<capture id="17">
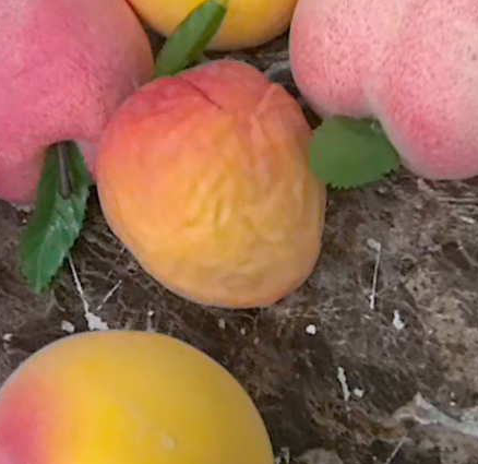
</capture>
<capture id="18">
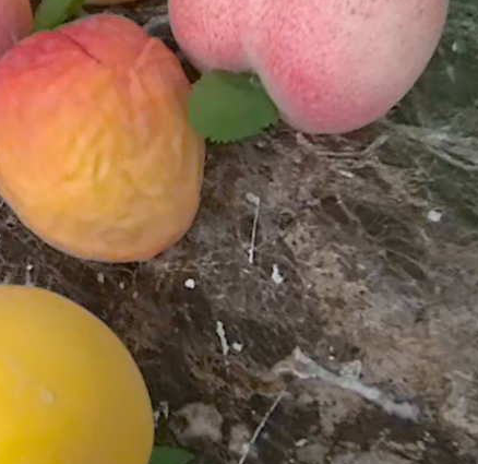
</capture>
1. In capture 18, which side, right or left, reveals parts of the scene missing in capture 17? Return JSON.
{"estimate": "right"}
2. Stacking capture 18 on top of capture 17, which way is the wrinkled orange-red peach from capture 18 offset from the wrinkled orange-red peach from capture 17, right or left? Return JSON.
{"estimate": "left"}
